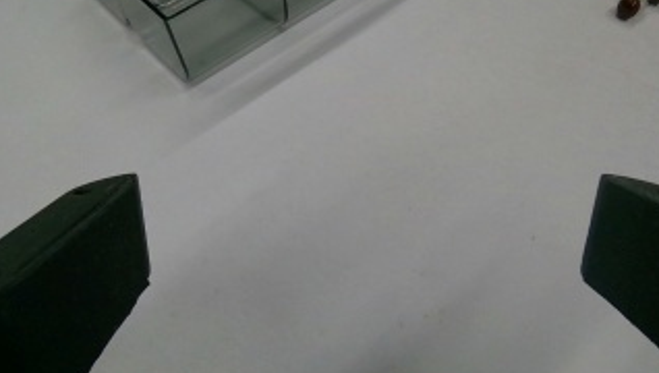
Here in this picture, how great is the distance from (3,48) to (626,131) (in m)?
0.323

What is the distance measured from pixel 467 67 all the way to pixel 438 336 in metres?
0.134

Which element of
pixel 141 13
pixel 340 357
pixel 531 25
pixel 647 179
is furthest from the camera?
pixel 531 25

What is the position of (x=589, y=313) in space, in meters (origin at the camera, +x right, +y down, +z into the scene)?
(0.093, 0.046, 0.159)

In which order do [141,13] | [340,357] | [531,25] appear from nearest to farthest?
1. [340,357]
2. [141,13]
3. [531,25]

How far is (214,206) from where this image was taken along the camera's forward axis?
19.0 centimetres

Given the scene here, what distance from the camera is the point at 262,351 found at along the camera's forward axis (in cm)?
15.9

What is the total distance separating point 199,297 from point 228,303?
0.46 inches

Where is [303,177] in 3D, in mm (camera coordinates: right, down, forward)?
(-11, -4, 196)

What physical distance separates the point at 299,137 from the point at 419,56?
78 millimetres

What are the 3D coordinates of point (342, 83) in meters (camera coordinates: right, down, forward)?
(0.007, -0.051, 0.223)

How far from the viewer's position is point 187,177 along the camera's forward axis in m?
0.199

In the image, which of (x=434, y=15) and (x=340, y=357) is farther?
(x=434, y=15)

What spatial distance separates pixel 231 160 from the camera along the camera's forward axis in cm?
20.2

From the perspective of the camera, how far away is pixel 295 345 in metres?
0.159

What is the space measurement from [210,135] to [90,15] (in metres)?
0.124

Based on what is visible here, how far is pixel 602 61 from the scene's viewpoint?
223 mm

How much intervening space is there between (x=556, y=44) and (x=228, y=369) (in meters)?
0.217

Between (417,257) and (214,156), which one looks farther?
(214,156)

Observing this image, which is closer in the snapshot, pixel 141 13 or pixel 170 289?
pixel 170 289

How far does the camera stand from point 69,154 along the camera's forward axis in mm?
208

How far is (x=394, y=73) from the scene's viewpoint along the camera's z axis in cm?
22.5

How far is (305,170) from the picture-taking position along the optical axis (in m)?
0.197
